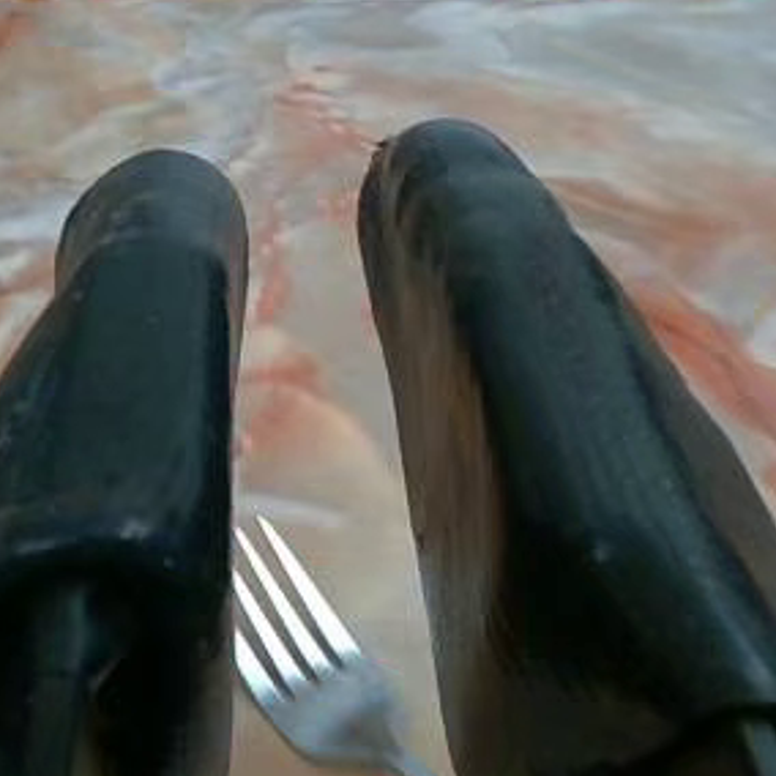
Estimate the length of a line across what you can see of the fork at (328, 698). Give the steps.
Actual size ≈ 2.4 cm
Opposite edges: (280, 734), (375, 665)
Size in the image = sqrt((375 - 280)^2 + (734 - 665)^2) = 117 px
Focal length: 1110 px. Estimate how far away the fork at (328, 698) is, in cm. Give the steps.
Depth = focal length * actual size / size in the image = 1110 * 2.4 / 117 = 22.8 cm
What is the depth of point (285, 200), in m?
0.40
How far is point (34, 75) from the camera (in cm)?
51.0
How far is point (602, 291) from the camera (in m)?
0.08
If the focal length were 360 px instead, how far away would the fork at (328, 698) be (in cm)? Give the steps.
Depth = focal length * actual size / size in the image = 360 * 2.4 / 117 = 7.4 cm
